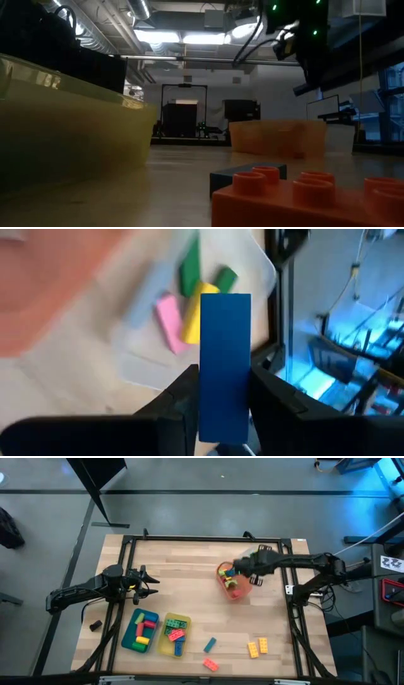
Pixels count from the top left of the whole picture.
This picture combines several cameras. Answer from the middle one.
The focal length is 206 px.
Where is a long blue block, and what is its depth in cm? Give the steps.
Pixel: (225, 365)
Edge pixels: (222, 443), (226, 294)
Apparent size = sqrt((226 - 222)^2 + (443 - 294)^2) = 149 px
Actual size: about 7.0 cm
Distance = focal length * actual size / apparent size = 206 * 7.0 / 149 = 9.7 cm
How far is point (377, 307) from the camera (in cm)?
334.0
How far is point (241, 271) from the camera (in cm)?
30.6
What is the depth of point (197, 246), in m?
0.236
